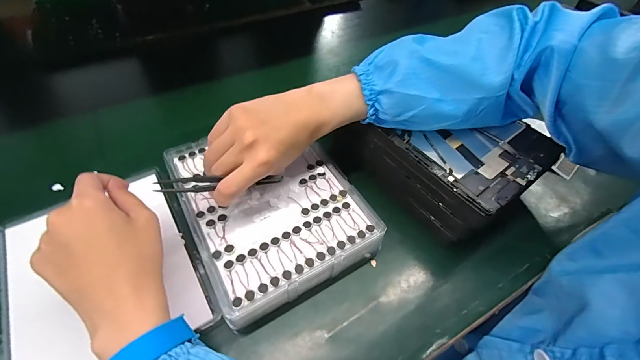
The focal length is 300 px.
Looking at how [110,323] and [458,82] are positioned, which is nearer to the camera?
[110,323]

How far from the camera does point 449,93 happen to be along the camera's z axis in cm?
30.4

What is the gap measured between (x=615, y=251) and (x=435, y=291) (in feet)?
0.498

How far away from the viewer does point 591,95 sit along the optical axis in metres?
0.261

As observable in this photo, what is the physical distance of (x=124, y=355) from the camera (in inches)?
8.23

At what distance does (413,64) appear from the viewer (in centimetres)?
30.2

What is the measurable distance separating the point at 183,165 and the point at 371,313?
265 mm

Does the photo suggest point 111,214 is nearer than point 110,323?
No

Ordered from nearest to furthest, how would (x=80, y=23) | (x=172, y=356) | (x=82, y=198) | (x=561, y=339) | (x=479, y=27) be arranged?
(x=172, y=356)
(x=82, y=198)
(x=561, y=339)
(x=479, y=27)
(x=80, y=23)

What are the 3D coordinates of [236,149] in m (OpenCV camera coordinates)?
(-0.076, -0.028, 0.275)

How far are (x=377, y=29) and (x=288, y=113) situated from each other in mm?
506

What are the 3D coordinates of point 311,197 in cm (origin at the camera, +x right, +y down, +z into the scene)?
(-0.9, 1.9, 33.6)

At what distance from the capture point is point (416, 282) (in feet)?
1.052

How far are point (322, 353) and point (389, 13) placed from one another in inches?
29.24

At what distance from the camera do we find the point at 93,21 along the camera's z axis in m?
0.603

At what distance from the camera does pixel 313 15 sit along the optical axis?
2.284 feet

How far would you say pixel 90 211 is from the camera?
23.3 cm

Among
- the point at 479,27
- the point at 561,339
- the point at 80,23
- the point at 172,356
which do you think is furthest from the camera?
the point at 80,23

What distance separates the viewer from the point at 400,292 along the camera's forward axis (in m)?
0.315

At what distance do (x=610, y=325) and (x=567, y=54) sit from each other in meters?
0.228

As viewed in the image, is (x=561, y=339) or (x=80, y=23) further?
(x=80, y=23)

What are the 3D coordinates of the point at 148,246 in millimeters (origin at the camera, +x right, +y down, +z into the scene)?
(-142, 55, 251)
